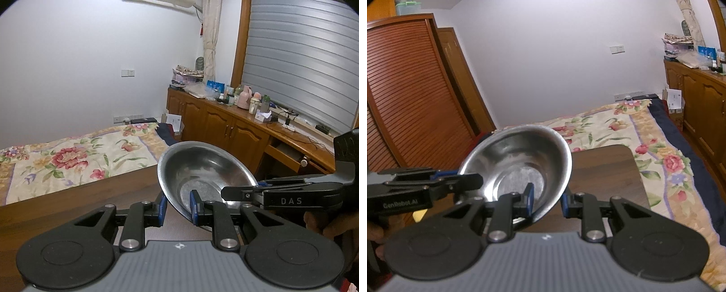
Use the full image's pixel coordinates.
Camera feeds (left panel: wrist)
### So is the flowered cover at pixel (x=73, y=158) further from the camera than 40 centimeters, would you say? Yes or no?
yes

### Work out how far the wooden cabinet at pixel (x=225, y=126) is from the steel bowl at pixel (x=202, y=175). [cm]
132.3 centimeters

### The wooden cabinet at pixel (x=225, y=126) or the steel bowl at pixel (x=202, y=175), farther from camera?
the wooden cabinet

